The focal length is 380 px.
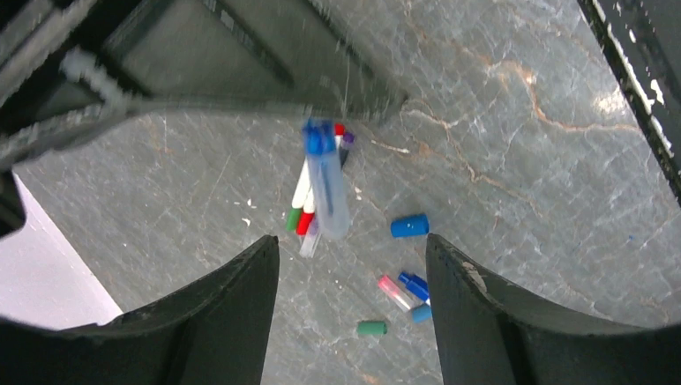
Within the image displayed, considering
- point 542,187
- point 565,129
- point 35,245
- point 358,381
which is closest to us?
point 565,129

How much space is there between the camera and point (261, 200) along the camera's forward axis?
402mm

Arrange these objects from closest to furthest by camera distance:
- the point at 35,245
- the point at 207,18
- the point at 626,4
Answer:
the point at 207,18 → the point at 626,4 → the point at 35,245

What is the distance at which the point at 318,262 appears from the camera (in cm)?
40.1

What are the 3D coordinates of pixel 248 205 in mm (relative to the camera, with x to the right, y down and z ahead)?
(-98, 14, 412)

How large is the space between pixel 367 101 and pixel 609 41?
201mm

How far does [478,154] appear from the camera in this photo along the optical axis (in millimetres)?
291

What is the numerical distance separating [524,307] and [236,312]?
6.7 centimetres

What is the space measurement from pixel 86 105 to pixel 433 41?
0.760 feet

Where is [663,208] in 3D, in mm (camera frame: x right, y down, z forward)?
(223, 11, 251)

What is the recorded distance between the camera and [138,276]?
557mm

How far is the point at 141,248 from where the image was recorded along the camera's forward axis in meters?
0.526

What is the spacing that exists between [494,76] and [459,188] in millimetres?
91

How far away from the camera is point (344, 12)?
29.3 cm

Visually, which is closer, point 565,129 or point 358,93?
point 358,93

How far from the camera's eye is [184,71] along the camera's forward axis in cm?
11.7

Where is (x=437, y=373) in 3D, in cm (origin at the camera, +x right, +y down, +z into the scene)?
(10.1, 18.9, 39.2)

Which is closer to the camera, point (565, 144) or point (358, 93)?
point (358, 93)

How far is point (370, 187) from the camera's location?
341 mm

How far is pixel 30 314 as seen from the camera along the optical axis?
560 millimetres

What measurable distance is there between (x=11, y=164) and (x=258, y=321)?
0.276ft

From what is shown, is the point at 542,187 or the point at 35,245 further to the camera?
the point at 35,245

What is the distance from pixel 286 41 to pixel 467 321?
95 mm
